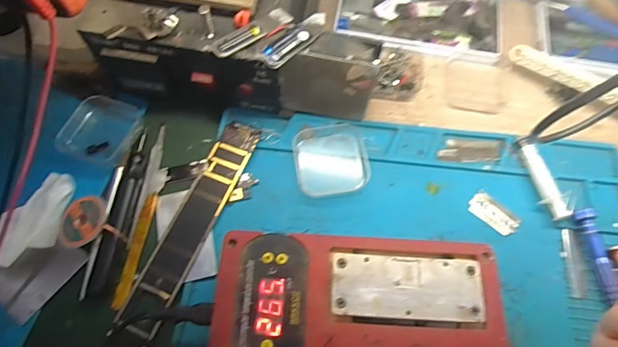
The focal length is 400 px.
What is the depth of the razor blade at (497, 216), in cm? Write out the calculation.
Opposite edges: (472, 197), (515, 232)
Actual size: about 4.8 cm
Apparent size = sqrt((515 - 472)^2 + (232 - 197)^2) = 55 px
Distance = focal length * actual size / apparent size = 400 * 4.8 / 55 = 34.9 cm
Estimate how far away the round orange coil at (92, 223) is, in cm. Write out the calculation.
Opposite edges: (58, 239), (128, 239)
Actual size: about 5.8 cm
Apparent size = 128 - 58 = 70 px
Distance = focal length * actual size / apparent size = 400 * 5.8 / 70 = 33.1 cm
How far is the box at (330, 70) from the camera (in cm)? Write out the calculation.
Opposite edges: (278, 71), (378, 71)
Actual size: about 8.8 cm
Apparent size = 378 - 278 = 100 px
Distance = focal length * actual size / apparent size = 400 * 8.8 / 100 = 35.2 cm
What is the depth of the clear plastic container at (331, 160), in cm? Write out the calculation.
Opposite edges: (293, 160), (369, 160)
Actual size: about 6.8 cm
Apparent size = 369 - 293 = 76 px
Distance = focal length * actual size / apparent size = 400 * 6.8 / 76 = 35.8 cm
